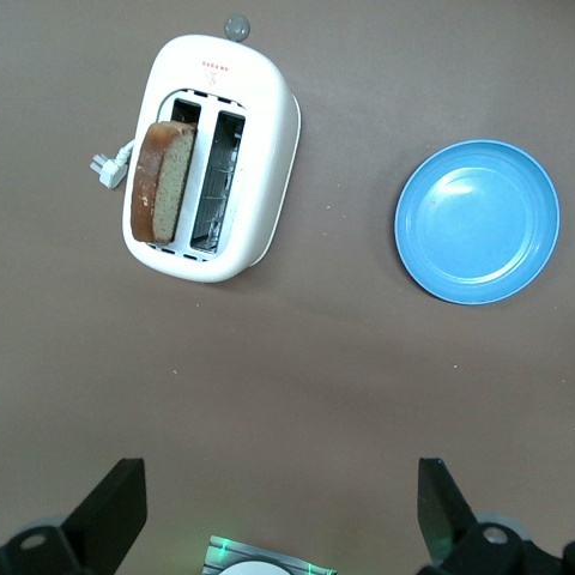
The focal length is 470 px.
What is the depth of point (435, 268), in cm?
58.4
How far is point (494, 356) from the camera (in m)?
0.61
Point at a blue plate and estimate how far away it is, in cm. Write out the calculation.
Pixel: (478, 209)
Edge pixels: (395, 222), (558, 222)
Span in pixels = 558 - 395 = 163 px
Physical span ≈ 19.6 cm
Depth = focal length × physical span / span in pixels = 470 × 19.6 / 163 = 56.5 cm
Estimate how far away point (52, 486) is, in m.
0.68
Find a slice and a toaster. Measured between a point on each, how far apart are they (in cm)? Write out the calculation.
Slice: pixel (169, 140), depth ≈ 36.4 cm
Toaster: pixel (211, 83), depth ≈ 40.6 cm
Offset in the image plane ≈ 6.9 cm
Depth offset = 40.6 - 36.4 = 4.2 cm
Straight-line distance = √(offset in the image plane² + depth offset²) = √(6.9² + 4.2²) = 8.1 cm
